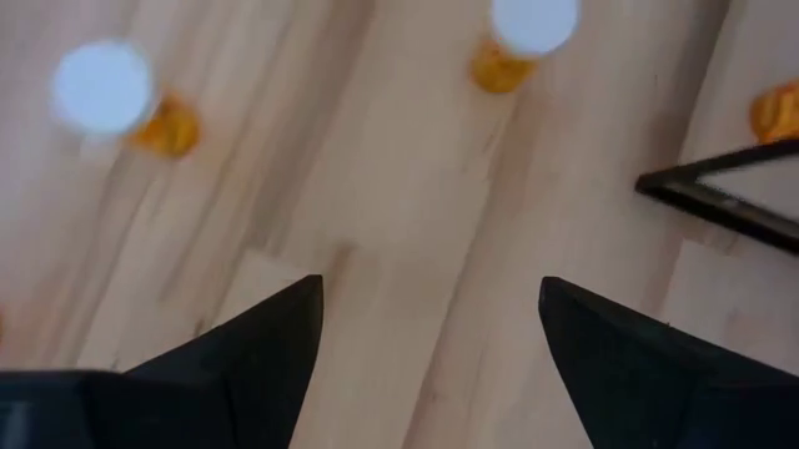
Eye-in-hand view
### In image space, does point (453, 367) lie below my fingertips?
yes

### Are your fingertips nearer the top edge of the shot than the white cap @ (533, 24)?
no

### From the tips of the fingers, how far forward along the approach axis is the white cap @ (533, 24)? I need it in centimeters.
13.4

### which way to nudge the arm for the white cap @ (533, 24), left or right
right

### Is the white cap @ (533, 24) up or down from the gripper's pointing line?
up

